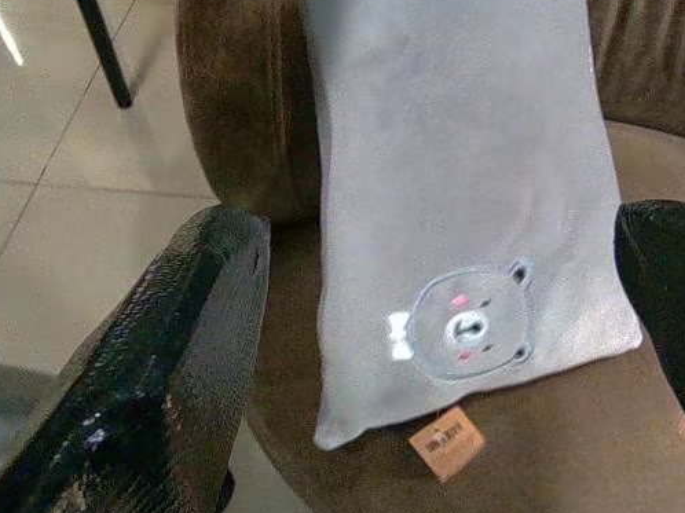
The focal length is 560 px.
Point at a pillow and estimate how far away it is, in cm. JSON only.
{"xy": [472, 201], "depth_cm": 36.1}
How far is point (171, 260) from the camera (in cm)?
7.6
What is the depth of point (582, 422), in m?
0.417
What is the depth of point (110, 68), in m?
1.024
